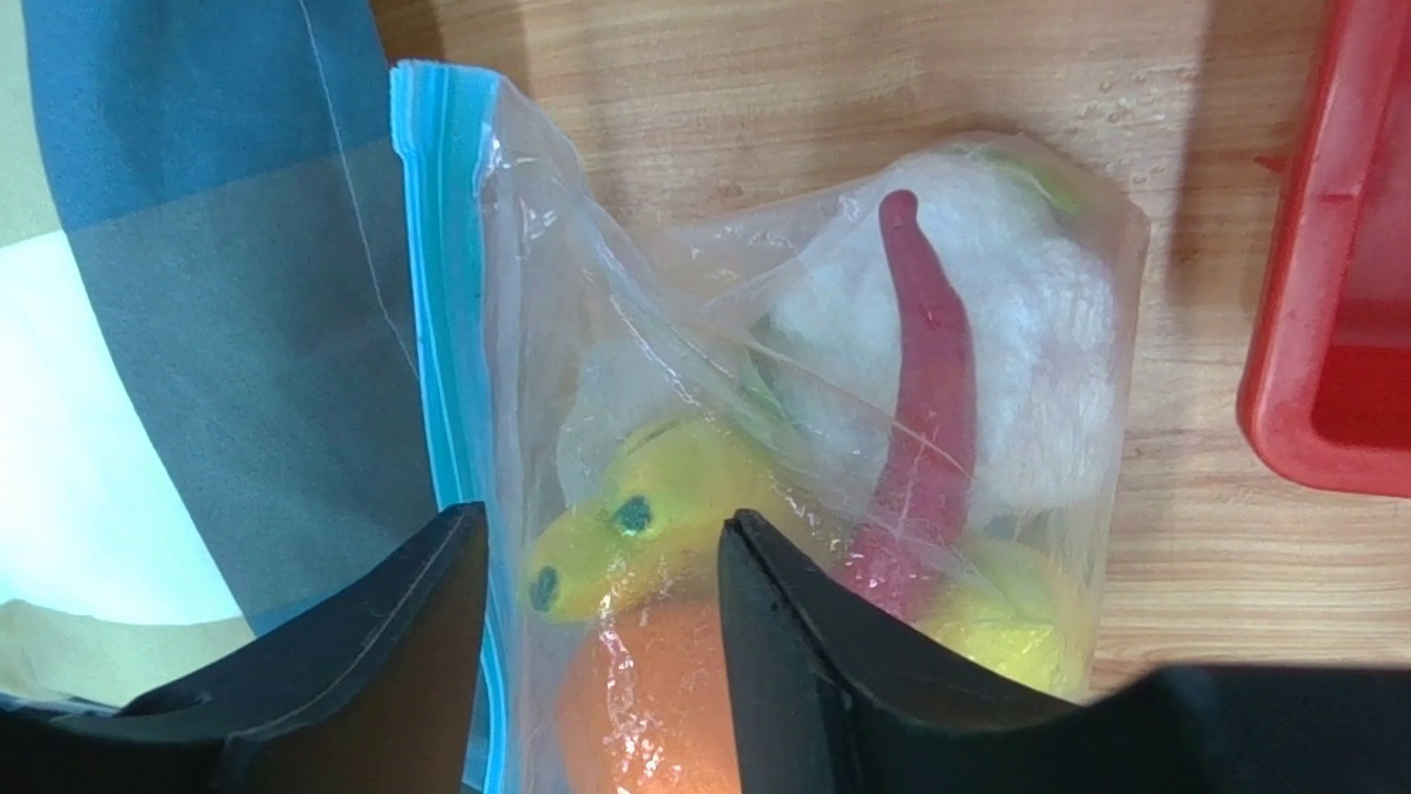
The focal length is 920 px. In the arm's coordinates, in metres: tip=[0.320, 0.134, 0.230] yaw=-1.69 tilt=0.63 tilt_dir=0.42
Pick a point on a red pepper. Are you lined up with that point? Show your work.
Red pepper: pixel (904, 540)
Spot straight below the gripper: (808, 274)
Gap right in the image ≈ 0.045 m
Gap up in the image ≈ -0.059 m
Image right, in the arm's axes = (cos(yaw), sin(yaw)) = (cos(-1.69), sin(-1.69)) = (-0.119, -0.993)
Image up, in the arm's axes = (-sin(yaw), cos(yaw)) = (0.993, -0.119)
Move = gap right × image right + gap up × image up = 0.045 × (-0.119, -0.993) + (-0.059) × (0.993, -0.119) = (-0.064, -0.038) m
Goal = tip + move = (0.320, 0.134) + (-0.064, -0.038) = (0.256, 0.096) m
Distance to move = √((-0.064)² + (-0.038)²) = 0.074 m
Lined up (within 0.02 m)? 0.074 ≥ 0.02, so no
